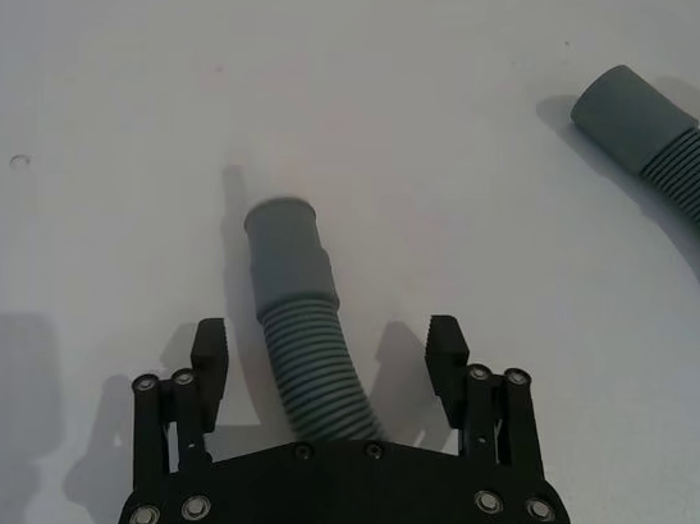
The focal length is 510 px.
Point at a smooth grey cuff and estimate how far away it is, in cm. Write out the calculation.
Position in the image: (286, 246)
Edges: (250, 260), (322, 249)
Apparent span = sqrt((322 - 250)^2 + (260 - 249)^2) = 73 px
Real span: about 2.2 cm
Distance from the camera = focal length * real span / apparent span = 510 * 2.2 / 73 = 15.4 cm
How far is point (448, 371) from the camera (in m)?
0.14
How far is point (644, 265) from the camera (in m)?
0.19
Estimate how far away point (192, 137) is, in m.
0.18
